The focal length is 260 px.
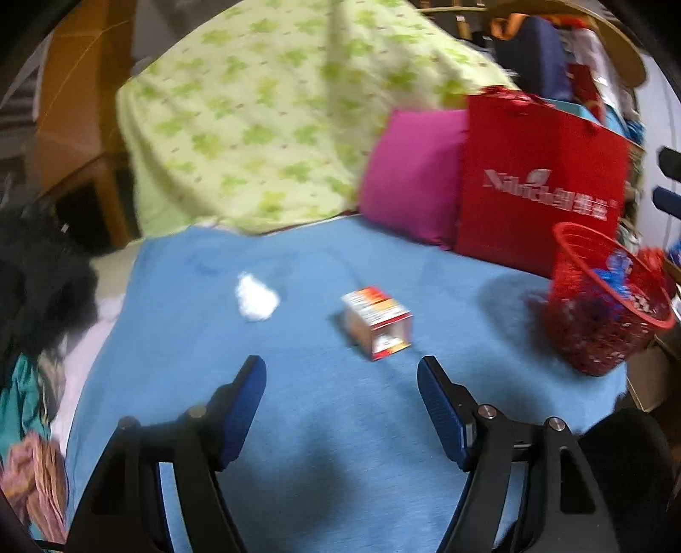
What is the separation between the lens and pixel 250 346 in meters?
0.340

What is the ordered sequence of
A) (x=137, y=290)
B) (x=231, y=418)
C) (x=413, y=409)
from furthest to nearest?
(x=137, y=290) > (x=413, y=409) > (x=231, y=418)

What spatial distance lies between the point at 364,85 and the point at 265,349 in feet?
2.808

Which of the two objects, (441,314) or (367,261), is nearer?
(441,314)

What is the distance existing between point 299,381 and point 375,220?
1.740 ft

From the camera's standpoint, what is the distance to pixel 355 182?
938 millimetres

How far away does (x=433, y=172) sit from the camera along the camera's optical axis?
0.492 meters

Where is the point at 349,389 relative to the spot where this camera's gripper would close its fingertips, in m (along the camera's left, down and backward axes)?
(-0.010, 0.070, -0.136)

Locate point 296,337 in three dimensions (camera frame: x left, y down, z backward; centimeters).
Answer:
(5.9, 6.2, -34.8)

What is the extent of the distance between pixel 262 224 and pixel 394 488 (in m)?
0.779

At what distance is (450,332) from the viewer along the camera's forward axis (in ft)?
1.051

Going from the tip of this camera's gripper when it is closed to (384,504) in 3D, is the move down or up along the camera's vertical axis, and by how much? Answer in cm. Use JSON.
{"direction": "down", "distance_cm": 13.7}

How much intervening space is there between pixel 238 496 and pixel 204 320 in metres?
0.302

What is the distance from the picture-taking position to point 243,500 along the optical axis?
6.34 inches

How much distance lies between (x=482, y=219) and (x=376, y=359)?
34.0cm

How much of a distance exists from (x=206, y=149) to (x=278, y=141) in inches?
11.22

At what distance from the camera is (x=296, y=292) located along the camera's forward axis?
1.443 ft

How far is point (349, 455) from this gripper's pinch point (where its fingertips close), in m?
0.132

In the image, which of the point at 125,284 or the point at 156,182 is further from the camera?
the point at 156,182

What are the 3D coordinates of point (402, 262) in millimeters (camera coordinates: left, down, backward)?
(-120, -57, -492)

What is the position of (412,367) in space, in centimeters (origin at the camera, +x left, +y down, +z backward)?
(-8.2, 8.6, -27.9)

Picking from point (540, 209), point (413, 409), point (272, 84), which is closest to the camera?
point (413, 409)

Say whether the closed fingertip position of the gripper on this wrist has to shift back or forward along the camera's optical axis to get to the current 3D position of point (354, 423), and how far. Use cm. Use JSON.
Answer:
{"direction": "forward", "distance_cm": 9.9}

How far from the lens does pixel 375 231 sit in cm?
66.6

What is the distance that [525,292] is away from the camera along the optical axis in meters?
0.376

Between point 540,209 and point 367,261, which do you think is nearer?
point 540,209

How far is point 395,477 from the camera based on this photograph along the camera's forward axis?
177 mm
